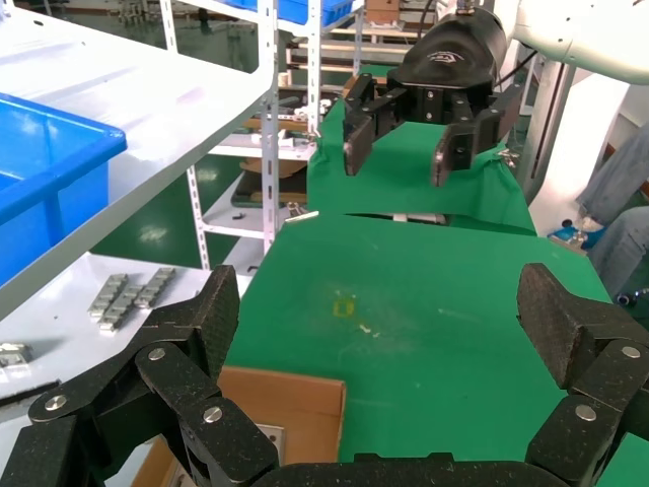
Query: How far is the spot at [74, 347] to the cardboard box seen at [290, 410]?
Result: approx. 0.449 m
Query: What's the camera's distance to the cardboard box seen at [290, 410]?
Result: approx. 0.525 m
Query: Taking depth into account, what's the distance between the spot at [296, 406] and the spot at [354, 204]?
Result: approx. 0.947 m
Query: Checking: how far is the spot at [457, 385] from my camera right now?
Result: approx. 0.562 m
